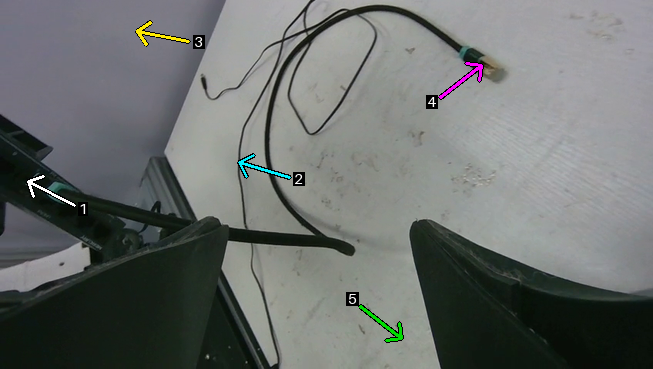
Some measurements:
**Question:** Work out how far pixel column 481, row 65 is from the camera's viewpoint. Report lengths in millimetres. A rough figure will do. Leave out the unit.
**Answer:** 295

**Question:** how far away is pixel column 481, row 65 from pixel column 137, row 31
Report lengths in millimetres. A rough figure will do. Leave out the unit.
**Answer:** 611

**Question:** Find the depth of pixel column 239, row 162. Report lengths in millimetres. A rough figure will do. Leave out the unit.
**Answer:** 541

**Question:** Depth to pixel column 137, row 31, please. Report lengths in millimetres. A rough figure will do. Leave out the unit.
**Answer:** 616

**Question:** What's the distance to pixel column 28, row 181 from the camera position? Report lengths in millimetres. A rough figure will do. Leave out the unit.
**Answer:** 185

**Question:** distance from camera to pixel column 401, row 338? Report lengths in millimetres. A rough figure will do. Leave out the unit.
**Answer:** 322

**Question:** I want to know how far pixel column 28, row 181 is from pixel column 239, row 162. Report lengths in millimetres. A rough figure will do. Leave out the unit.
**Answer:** 358

